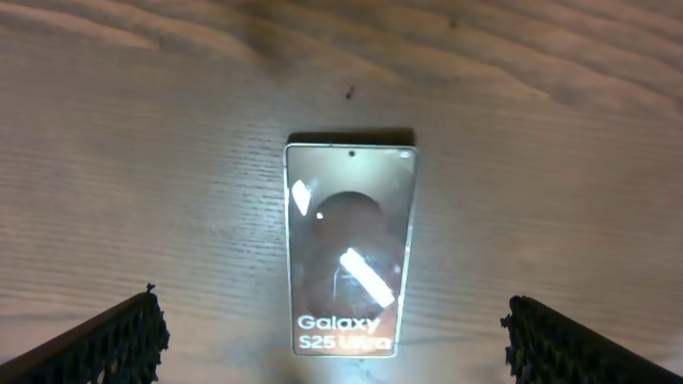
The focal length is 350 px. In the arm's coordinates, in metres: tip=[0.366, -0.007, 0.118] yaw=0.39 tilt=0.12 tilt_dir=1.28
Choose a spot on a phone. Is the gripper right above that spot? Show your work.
Phone: pixel (349, 181)
Where the gripper would land: (328, 179)
Offset right in the image ≈ 0.012 m
Offset up in the image ≈ -0.002 m
Image right, in the arm's axes = (cos(yaw), sin(yaw)) = (cos(0.39), sin(0.39)) = (0.925, 0.380)
Image up, in the arm's axes = (-sin(yaw), cos(yaw)) = (-0.380, 0.925)
Move = offset right × image right + offset up × image up = 0.012 × (0.925, 0.380) + (-0.002) × (-0.380, 0.925) = (0.012, 0.003) m
New position = tip + move = (0.366, -0.007) + (0.012, 0.003) = (0.378, -0.004) m
Length of the move = √(0.012² + 0.003²) = 0.012 m
Lined up (within 0.02 m)? 0.012 < 0.02, so yes
